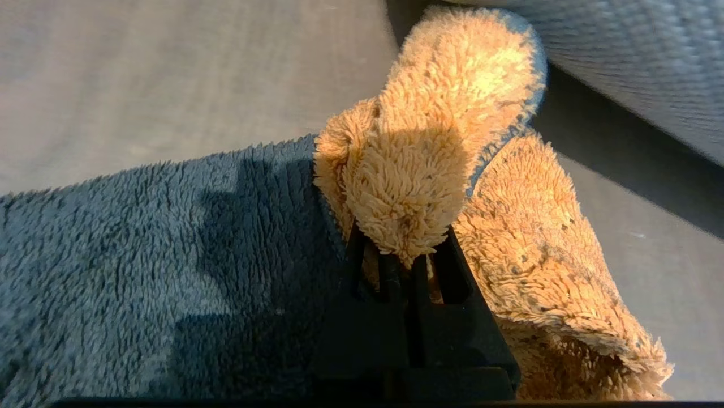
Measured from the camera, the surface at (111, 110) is 13cm away.
